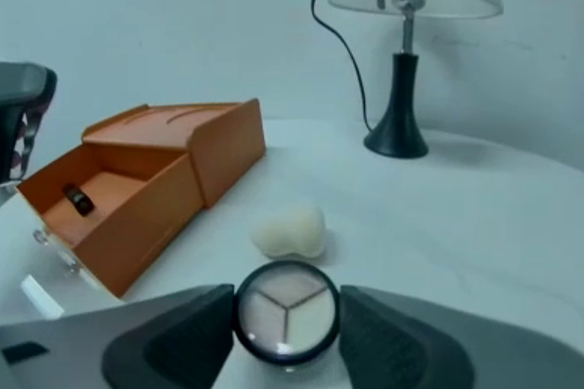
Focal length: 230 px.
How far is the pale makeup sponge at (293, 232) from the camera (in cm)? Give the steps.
Physical span ≈ 5.5 cm
Opposite edges: (251, 232), (326, 232)
Span in pixels = 326 − 251 = 75 px
Depth = focal length × physical span ÷ span in pixels = 230 × 5.5 ÷ 75 = 16.9 cm
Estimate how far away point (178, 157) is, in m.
0.21
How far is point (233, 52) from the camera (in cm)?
44.2
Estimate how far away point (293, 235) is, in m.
0.15
